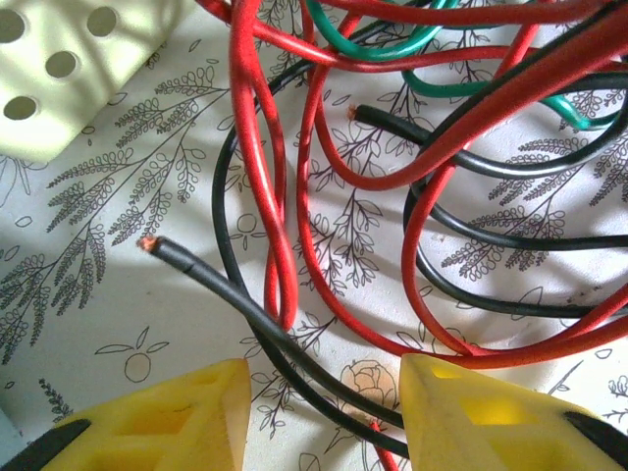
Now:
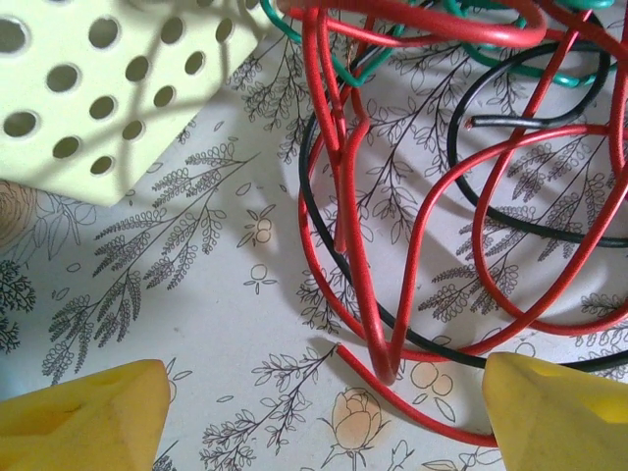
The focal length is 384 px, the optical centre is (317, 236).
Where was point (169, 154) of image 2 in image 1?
[135, 82]
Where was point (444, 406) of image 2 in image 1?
hidden
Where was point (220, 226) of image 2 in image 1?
[198, 168]
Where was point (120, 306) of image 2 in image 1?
[81, 267]
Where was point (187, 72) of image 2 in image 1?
out of view
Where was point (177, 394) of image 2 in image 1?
[151, 370]
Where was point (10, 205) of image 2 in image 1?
out of view
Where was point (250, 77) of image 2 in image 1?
out of view
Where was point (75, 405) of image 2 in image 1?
on the gripper
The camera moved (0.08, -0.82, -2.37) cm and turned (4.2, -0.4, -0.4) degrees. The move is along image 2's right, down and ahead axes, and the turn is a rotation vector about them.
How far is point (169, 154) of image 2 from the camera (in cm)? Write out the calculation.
In image 1: (135, 82)
Lens distortion: small
Corrected for the turn = (135, 82) rotated by (-4.2, 0.4, 0.4) degrees = (144, 113)
Parallax in y = 113 - 154 = -41 px
Pixels from centre = 113 - 236 = -123 px
Depth = (focal length * move down - pixels from centre * move ahead) / parallax = (384 * (-0.82) - (-123) * (-2.37)) / (-41) = (-314.88 - 291.51) / (-41) = -606.39 / (-41) = 14.8 cm
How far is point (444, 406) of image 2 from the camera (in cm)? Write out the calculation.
In image 1: hidden, so can't triangulate
Estimated depth: about 12.0 cm
